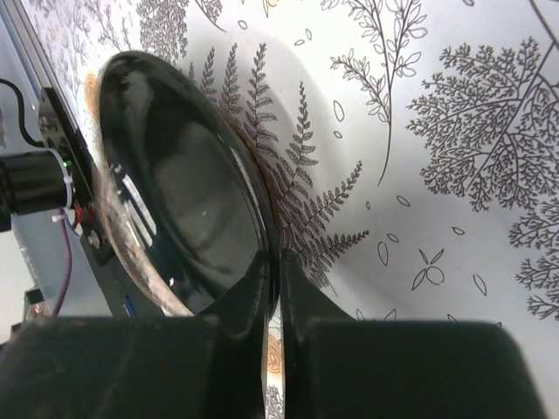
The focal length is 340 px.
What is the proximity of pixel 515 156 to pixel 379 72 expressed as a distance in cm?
5.3

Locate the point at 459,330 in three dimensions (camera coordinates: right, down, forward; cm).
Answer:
(1.8, 1.1, 3.3)

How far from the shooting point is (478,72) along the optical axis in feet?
0.335

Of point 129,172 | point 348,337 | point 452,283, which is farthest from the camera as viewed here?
point 129,172

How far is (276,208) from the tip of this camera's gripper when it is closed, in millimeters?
33

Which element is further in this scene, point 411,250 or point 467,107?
point 411,250

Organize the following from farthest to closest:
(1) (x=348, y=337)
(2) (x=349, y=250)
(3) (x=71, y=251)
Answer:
(3) (x=71, y=251)
(2) (x=349, y=250)
(1) (x=348, y=337)

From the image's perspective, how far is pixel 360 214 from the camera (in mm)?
141

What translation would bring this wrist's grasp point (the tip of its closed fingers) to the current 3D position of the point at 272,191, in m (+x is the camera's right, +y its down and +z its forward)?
(-0.002, -0.030, 0.024)

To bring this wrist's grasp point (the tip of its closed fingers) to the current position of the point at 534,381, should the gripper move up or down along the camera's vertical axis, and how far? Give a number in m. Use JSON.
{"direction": "down", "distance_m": 0.036}

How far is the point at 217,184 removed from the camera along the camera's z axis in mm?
173

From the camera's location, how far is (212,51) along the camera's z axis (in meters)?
0.179

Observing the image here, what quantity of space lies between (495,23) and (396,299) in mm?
100

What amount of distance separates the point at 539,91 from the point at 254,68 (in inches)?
4.47

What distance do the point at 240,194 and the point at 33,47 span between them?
0.375 m

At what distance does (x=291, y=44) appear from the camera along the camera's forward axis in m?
0.145

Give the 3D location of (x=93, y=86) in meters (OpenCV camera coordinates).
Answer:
(-0.160, -0.109, 0.292)

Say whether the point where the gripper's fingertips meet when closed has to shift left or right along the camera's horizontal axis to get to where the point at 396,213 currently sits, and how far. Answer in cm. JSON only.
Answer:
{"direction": "right", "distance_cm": 4.6}

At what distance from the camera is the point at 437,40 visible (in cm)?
10.8

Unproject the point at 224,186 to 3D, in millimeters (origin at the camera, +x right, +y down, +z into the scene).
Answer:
(-27, -13, 170)

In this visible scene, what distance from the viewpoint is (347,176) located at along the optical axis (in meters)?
0.141

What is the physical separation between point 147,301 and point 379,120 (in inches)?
10.85

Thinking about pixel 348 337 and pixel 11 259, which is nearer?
pixel 348 337

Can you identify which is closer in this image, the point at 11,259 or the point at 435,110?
the point at 435,110

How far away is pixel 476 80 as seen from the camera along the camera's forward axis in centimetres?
10.3

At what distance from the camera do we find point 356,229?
0.144 meters
